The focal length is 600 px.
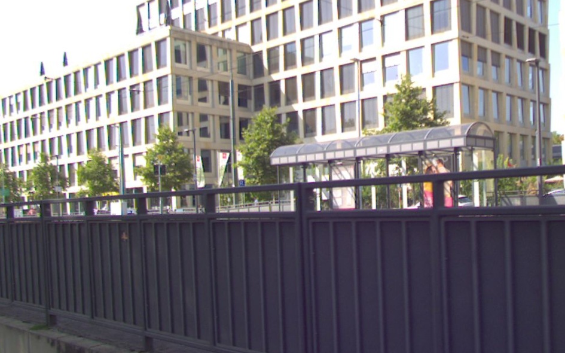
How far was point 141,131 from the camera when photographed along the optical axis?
67.4m

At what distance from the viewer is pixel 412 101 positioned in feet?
111

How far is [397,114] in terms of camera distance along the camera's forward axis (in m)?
32.6

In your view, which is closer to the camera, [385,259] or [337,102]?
[385,259]

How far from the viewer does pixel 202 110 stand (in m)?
65.9

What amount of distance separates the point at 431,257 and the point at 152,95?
55.8 metres

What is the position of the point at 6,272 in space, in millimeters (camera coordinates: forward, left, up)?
(5259, 2312, -793)

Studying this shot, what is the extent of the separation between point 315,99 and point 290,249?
46.2 metres

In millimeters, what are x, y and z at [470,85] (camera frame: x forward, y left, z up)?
(52207, -16845, 7892)

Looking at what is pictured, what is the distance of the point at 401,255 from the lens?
1412 centimetres

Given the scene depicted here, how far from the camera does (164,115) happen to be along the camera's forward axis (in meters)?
64.0

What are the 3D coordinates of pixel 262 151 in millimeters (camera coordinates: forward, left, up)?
(41094, 1260, 1643)

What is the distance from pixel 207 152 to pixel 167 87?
7.75 metres

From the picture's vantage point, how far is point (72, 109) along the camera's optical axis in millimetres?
79537

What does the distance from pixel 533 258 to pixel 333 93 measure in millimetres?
49636

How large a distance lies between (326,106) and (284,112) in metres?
6.43

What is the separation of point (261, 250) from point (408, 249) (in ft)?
18.5

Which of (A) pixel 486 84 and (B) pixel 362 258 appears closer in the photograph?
(B) pixel 362 258

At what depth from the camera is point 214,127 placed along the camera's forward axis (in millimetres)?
66964

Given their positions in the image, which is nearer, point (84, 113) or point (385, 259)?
point (385, 259)

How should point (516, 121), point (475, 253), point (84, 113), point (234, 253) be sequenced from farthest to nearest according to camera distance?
point (84, 113) > point (516, 121) > point (234, 253) > point (475, 253)

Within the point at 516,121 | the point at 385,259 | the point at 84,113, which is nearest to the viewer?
the point at 385,259

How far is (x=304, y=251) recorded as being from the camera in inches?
700
